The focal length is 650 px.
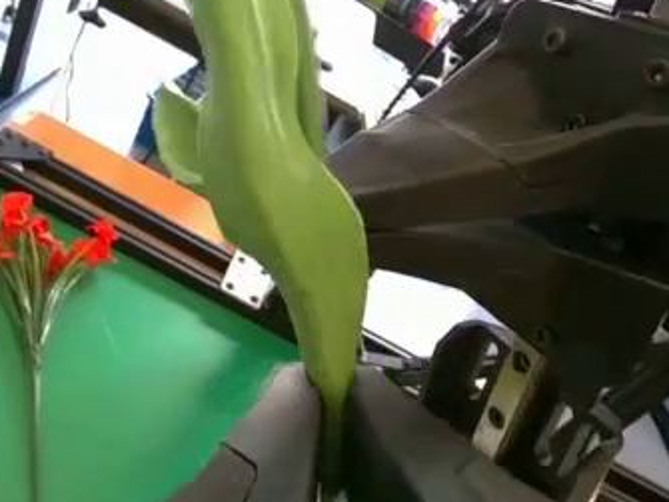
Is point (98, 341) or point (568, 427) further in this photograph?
point (98, 341)

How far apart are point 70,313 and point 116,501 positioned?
0.634 ft

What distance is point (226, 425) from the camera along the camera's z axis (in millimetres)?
595

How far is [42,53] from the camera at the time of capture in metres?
2.631

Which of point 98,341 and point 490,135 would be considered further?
point 98,341

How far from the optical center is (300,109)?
0.099 meters

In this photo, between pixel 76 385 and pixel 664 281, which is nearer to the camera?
pixel 664 281

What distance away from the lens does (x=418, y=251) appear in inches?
5.29

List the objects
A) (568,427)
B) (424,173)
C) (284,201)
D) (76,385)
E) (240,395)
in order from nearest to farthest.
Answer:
(284,201) < (424,173) < (568,427) < (76,385) < (240,395)

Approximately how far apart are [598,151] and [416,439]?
0.081 meters

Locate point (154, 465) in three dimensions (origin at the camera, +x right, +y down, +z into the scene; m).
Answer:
(-0.151, 0.179, 0.522)

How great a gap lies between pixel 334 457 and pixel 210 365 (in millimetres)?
565

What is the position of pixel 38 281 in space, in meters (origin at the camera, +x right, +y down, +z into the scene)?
(-0.278, 0.028, 0.579)

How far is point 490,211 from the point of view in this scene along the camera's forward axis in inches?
5.19

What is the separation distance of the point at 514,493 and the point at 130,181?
769 millimetres

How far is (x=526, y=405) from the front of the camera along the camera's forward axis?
0.621ft

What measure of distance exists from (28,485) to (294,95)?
18.16 inches

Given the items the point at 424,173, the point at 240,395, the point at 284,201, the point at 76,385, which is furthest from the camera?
the point at 240,395

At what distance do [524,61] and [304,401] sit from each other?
0.098 meters

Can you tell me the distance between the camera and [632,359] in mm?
141

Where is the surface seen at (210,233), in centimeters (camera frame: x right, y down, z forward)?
(-15.3, -2.2, 77.9)

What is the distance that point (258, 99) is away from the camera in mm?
90

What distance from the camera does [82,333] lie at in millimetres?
582
